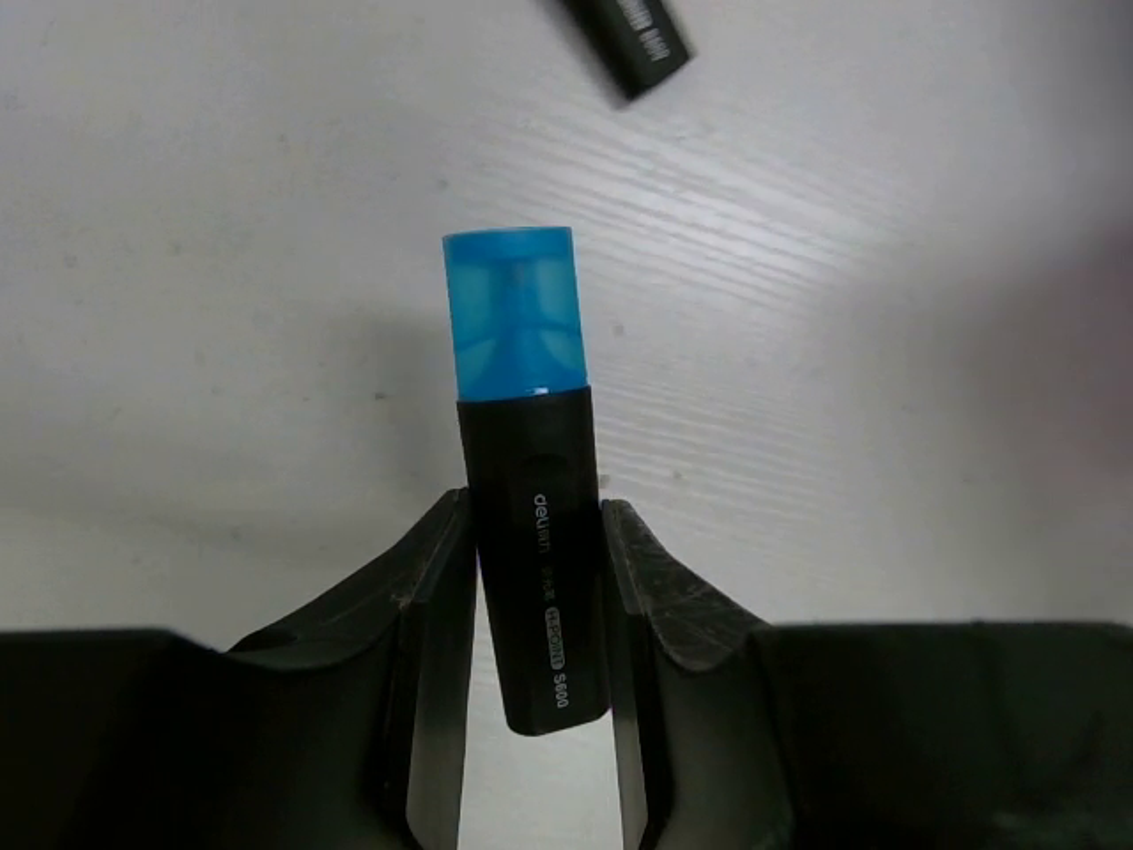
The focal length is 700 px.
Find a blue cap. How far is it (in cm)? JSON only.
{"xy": [514, 284], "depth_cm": 13.0}
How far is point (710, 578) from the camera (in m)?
0.226
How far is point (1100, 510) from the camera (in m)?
0.249
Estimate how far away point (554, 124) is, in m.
0.199
